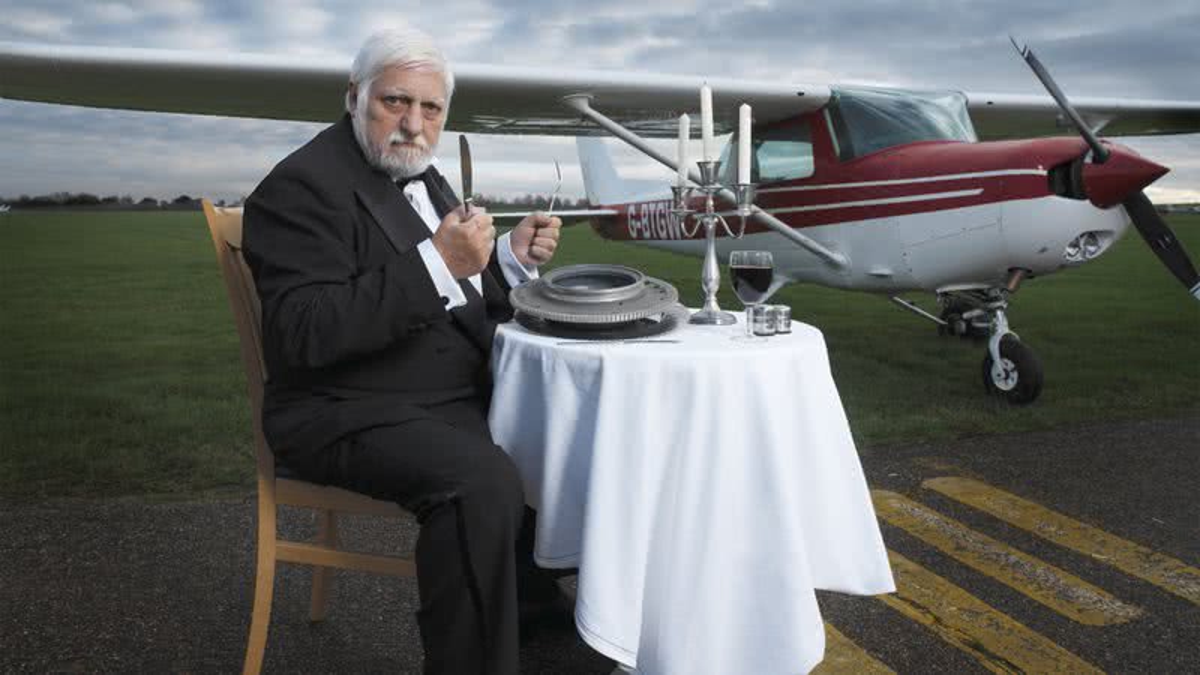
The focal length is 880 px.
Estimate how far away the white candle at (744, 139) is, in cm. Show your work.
Edges: (745, 104), (743, 185)
True span ~ 21.5 cm
Apparent span = sqrt((745 - 743)**2 + (185 - 104)**2) = 81 px
Distance = focal length * true span / apparent span = 880 * 21.5 / 81 = 233.6 cm
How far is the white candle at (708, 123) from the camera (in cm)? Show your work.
Edges: (705, 84), (711, 162)
True span ~ 21.3 cm
Apparent span = sqrt((711 - 705)**2 + (162 - 84)**2) = 78 px
Distance = focal length * true span / apparent span = 880 * 21.3 / 78 = 240.3 cm
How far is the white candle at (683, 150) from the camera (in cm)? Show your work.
Edges: (682, 114), (684, 186)
True span ~ 20.6 cm
Apparent span = sqrt((684 - 682)**2 + (186 - 114)**2) = 72 px
Distance = focal length * true span / apparent span = 880 * 20.6 / 72 = 251.8 cm
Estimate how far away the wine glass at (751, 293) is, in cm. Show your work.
Edges: (751, 250), (751, 333)
True span ~ 22.6 cm
Apparent span = 333 - 250 = 83 px
Distance = focal length * true span / apparent span = 880 * 22.6 / 83 = 239.6 cm
